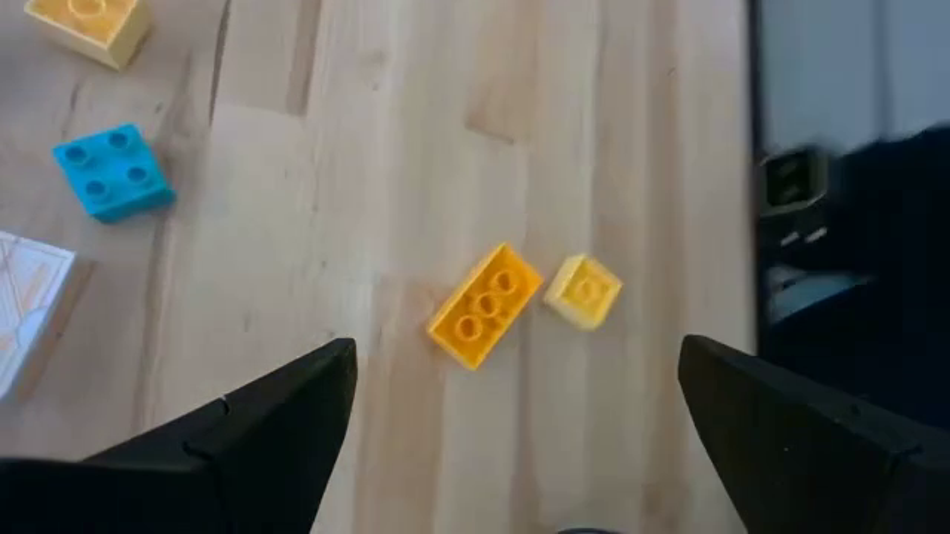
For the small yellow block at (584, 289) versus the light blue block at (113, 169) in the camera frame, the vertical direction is down.
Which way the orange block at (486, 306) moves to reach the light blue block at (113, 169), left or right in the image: left.
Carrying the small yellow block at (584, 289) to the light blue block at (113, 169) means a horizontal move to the left in the frame.
